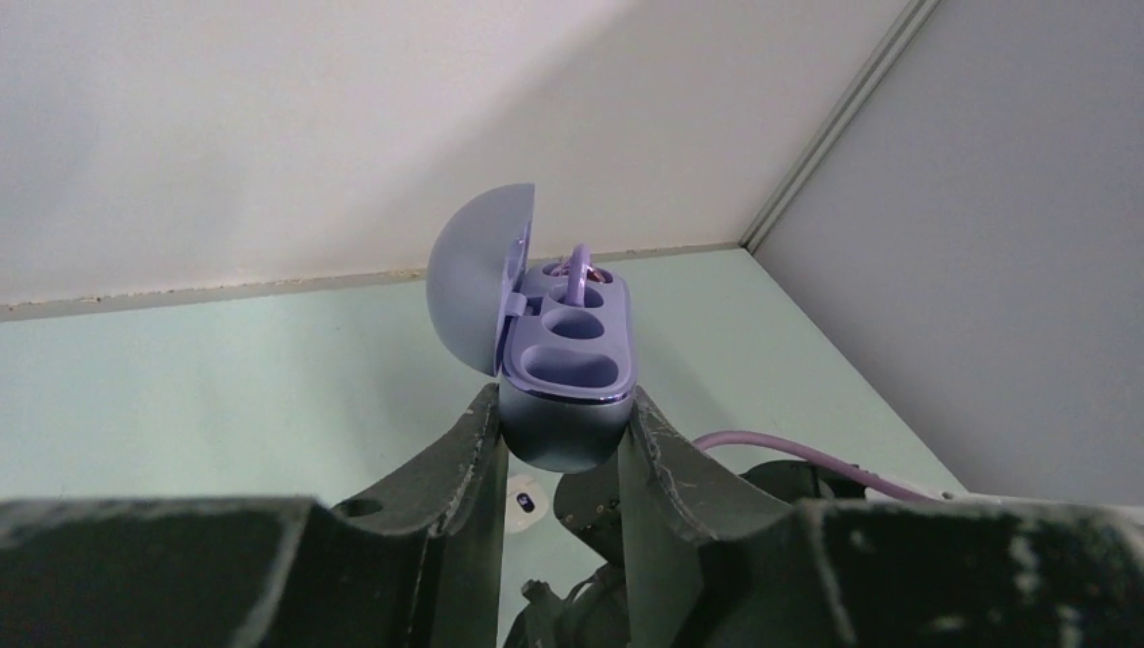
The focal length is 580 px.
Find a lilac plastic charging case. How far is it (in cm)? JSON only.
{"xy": [557, 347], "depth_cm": 12.1}
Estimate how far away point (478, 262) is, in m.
0.122
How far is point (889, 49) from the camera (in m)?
0.829
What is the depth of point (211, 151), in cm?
48.6
